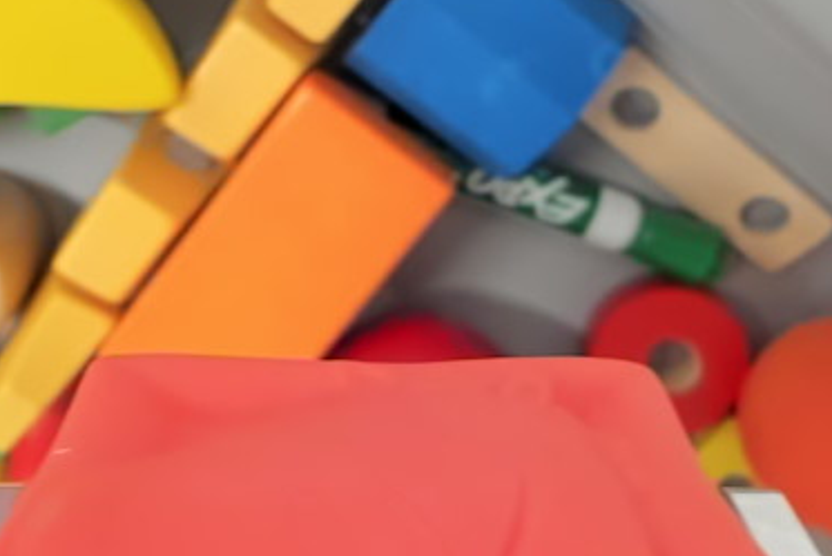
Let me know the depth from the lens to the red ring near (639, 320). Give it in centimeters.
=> 32.1 cm.
